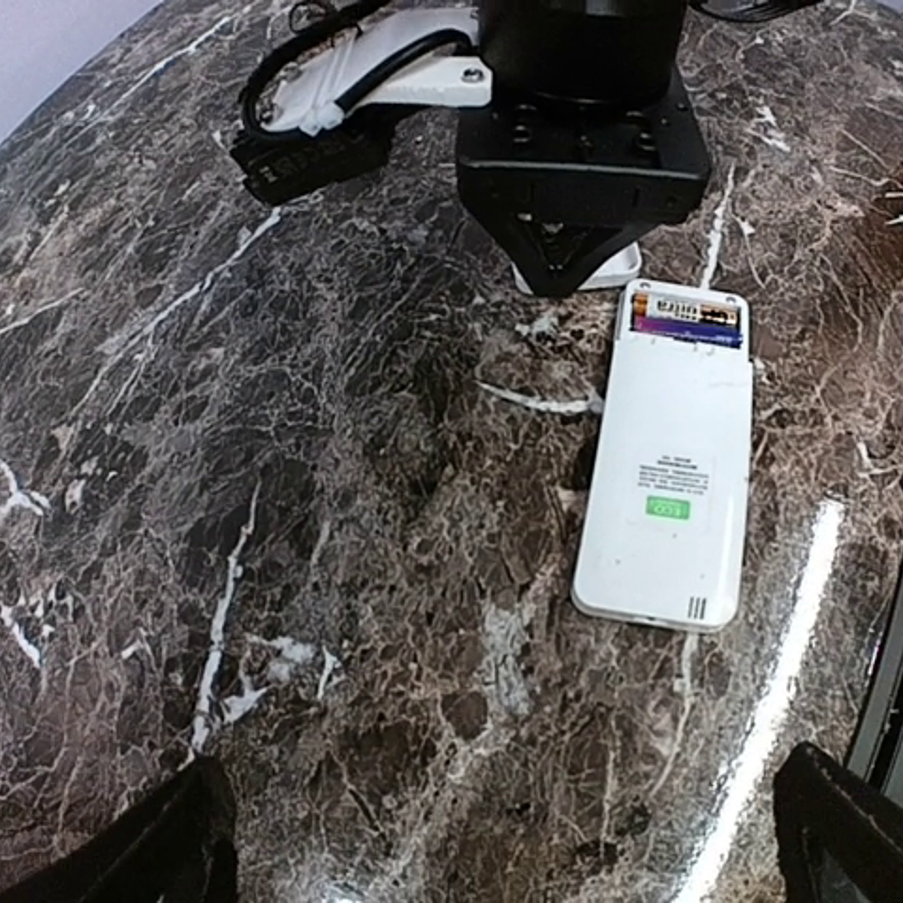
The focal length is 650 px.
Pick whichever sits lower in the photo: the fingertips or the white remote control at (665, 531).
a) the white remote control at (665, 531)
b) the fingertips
b
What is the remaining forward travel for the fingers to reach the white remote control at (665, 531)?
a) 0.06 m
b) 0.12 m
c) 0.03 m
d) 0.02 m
b
